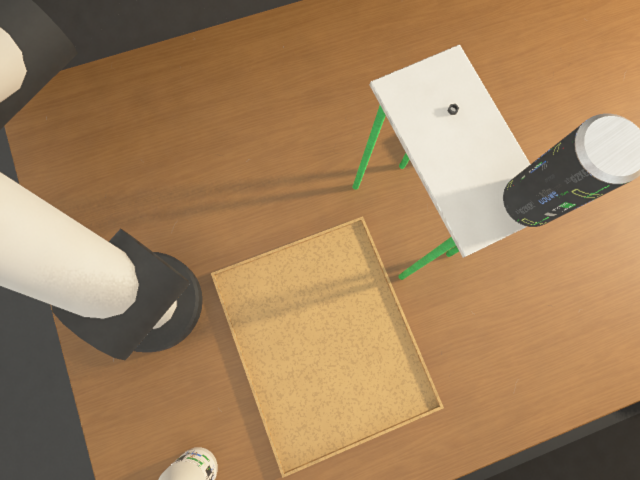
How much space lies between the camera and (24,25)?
0.48 metres

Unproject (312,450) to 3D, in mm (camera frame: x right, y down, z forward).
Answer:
(-10, 295, 684)

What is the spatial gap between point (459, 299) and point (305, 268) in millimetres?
238

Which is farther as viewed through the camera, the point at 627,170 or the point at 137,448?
the point at 137,448

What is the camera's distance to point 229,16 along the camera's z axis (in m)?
0.82

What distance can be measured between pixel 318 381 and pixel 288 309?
112mm

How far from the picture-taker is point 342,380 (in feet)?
2.32

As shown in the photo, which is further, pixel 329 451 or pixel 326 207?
pixel 326 207

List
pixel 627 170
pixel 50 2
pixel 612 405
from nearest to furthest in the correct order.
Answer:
pixel 627 170, pixel 50 2, pixel 612 405

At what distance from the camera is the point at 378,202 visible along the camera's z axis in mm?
770

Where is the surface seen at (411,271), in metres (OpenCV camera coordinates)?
(0.125, 0.043, 0.669)

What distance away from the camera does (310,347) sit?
0.71 m

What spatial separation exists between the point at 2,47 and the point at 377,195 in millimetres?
512

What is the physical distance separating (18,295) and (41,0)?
3.999 ft

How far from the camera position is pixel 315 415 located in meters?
0.69

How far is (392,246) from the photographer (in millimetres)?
756

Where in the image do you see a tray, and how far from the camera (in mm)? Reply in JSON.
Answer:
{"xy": [324, 345], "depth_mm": 716}

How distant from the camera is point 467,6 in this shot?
0.85m
